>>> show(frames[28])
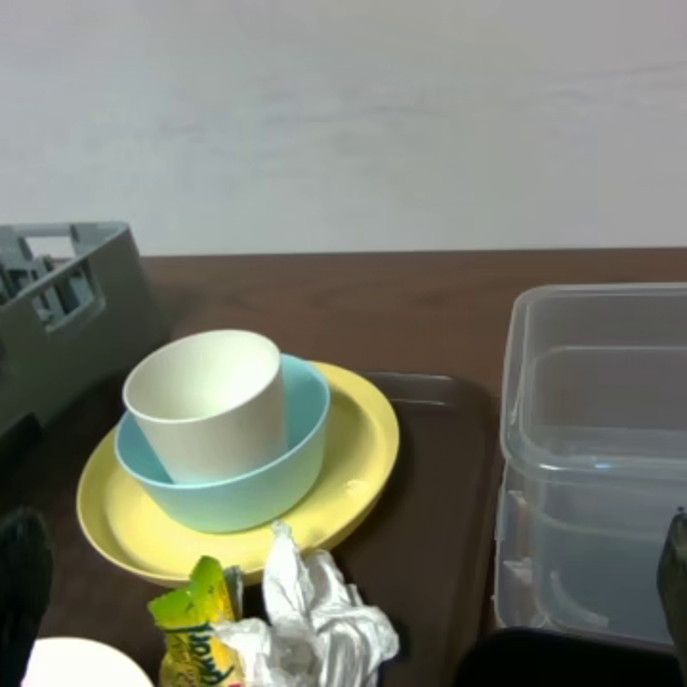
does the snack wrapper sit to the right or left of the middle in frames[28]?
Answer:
Left
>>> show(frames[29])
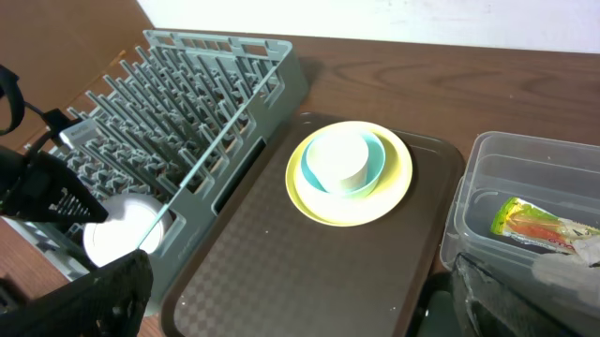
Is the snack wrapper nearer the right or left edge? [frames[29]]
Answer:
Right
